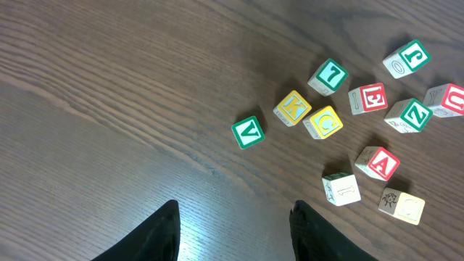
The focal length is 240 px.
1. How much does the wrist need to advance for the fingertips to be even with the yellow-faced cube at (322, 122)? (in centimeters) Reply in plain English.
The fingertips would come level with the yellow-faced cube at (322, 122) after a forward move of 17.7 cm.
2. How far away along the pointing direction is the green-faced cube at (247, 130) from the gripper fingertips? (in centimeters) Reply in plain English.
The remaining forward travel before the fingers are even with the green-faced cube at (247, 130) is 17.2 cm.
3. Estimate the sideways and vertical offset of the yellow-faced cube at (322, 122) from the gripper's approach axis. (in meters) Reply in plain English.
Aligning the claw with the yellow-faced cube at (322, 122) in the end effector's frame takes 0.103 m to the right and 0.039 m down.
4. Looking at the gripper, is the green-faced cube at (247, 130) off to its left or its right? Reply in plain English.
With the gripper as reference, the green-faced cube at (247, 130) sits to the right.
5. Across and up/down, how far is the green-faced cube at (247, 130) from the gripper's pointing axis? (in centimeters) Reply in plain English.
Aligning the claw with the green-faced cube at (247, 130) in the end effector's frame takes 1.6 cm to the right and 4.6 cm down.
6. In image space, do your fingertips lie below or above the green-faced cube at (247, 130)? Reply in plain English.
In the photo, the fingertips are below the green-faced cube at (247, 130).
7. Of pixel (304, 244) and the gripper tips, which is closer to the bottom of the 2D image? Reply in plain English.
Pixel (304, 244) is nearer the bottom of the 2D image than the gripper tips.
